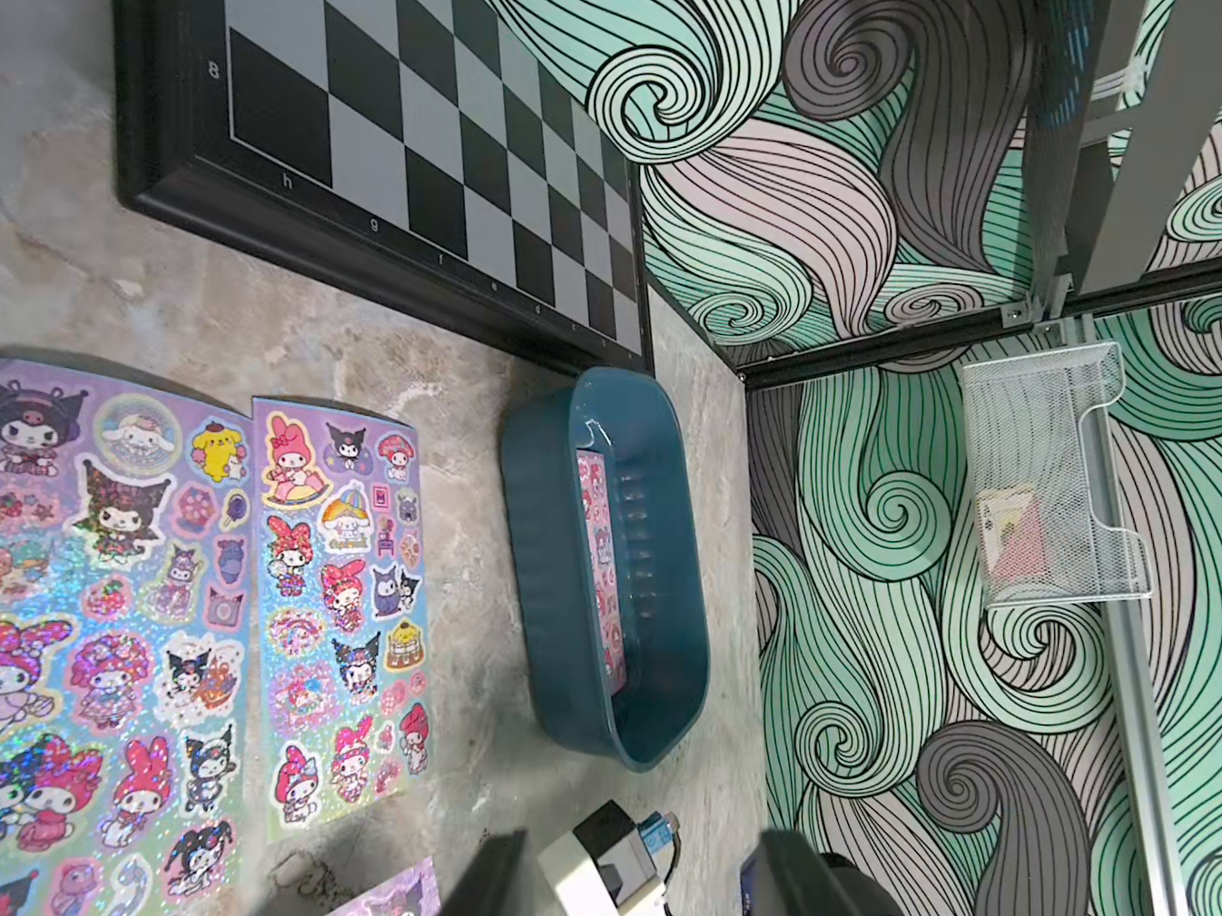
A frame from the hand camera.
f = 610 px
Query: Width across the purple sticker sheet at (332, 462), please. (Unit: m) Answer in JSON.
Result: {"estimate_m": 0.080}
